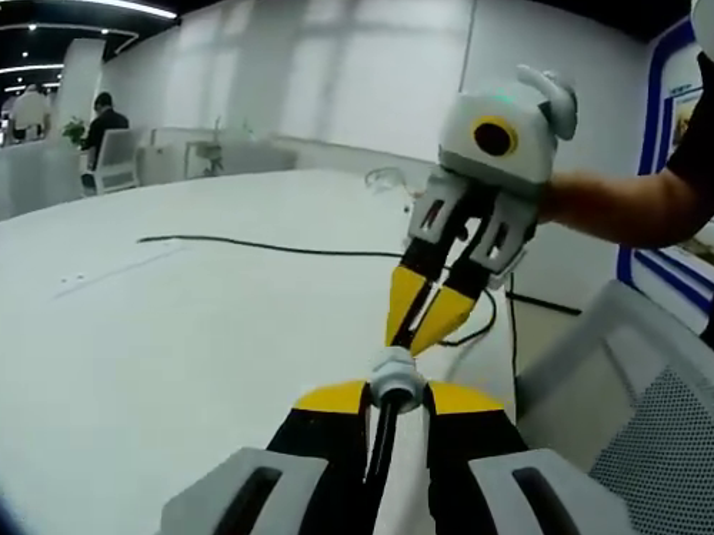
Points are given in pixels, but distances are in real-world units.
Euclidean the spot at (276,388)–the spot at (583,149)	2.5 m
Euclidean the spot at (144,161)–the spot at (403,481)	3.7 m
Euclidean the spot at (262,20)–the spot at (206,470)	3.6 m
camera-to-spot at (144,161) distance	2.7 m
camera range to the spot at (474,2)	1.6 m
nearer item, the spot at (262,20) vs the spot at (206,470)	the spot at (206,470)
